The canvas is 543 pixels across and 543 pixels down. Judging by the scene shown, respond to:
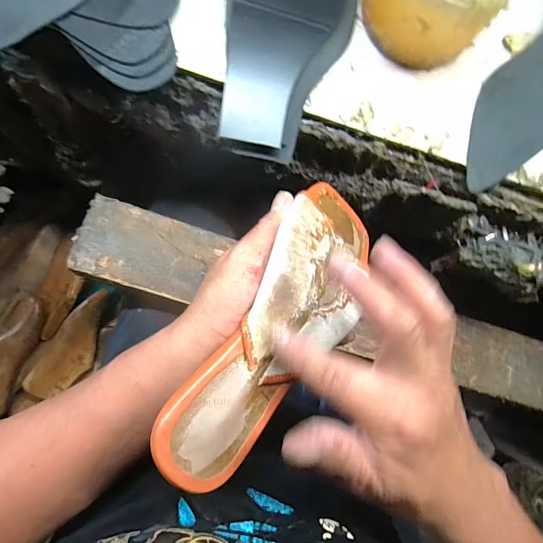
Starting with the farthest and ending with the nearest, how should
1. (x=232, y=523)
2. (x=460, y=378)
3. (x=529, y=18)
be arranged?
(x=460, y=378) > (x=529, y=18) > (x=232, y=523)

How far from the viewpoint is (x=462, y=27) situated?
0.881 feet

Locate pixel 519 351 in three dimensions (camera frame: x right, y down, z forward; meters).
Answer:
(0.321, 0.106, 0.464)

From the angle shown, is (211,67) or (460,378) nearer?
(211,67)

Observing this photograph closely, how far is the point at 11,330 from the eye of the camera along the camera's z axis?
0.600 m

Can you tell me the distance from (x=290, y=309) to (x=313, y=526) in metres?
0.160

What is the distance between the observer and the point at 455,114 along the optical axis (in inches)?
12.51

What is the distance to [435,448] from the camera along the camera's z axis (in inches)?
7.29

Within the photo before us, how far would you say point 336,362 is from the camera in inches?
7.64

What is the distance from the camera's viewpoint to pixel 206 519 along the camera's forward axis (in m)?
0.236

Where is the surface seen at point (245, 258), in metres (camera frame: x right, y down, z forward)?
(-0.018, -0.007, 0.242)

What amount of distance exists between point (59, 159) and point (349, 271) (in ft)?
1.306

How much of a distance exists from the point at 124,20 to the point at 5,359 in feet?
1.872

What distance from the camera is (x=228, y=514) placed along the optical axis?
23.9 centimetres

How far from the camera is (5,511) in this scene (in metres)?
0.213

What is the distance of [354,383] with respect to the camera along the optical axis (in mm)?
191

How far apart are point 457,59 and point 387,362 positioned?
0.927 ft

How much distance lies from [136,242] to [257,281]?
207 millimetres

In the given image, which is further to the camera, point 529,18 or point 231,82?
point 529,18

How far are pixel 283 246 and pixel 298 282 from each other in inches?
1.06

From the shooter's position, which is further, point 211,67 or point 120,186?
point 120,186

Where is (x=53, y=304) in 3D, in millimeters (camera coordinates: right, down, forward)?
(-384, 62, 624)

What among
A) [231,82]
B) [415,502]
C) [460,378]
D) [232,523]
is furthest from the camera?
[460,378]
